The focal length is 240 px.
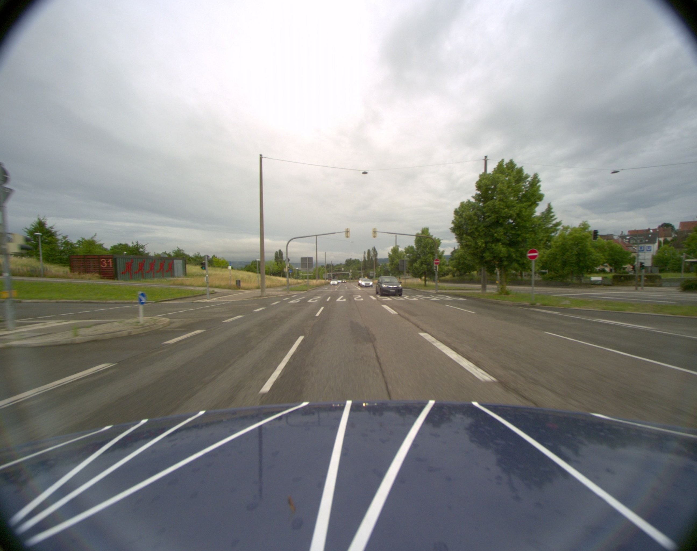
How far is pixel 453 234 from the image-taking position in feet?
57.7

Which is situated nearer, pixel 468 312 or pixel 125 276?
pixel 468 312

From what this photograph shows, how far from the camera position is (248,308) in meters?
14.0

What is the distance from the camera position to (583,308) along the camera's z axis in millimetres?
11783

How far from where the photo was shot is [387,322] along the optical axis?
28.7 ft

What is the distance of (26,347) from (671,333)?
16.8 m

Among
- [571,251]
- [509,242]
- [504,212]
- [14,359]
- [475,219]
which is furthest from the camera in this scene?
[571,251]

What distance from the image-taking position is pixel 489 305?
44.9ft

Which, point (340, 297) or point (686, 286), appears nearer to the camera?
point (340, 297)

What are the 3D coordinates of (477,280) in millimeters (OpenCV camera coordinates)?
(29963, 549, 57618)

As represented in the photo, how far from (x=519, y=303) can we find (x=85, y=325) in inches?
750

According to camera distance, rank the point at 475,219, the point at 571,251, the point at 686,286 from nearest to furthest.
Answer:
the point at 475,219 → the point at 686,286 → the point at 571,251

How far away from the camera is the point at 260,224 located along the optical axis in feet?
67.6

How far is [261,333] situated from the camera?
7.59 meters

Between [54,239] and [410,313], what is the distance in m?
47.1

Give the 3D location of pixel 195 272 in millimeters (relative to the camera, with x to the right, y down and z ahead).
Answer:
(-26884, -975, 42613)

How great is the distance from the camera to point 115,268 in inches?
1166

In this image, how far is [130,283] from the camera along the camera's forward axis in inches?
965

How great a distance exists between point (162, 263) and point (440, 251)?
3904cm

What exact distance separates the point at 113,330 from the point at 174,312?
16.6ft

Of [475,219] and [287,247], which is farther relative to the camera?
[287,247]

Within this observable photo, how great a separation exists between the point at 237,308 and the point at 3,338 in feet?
25.7

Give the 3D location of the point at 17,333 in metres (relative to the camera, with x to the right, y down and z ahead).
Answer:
(-9.82, 1.64, 7.23)
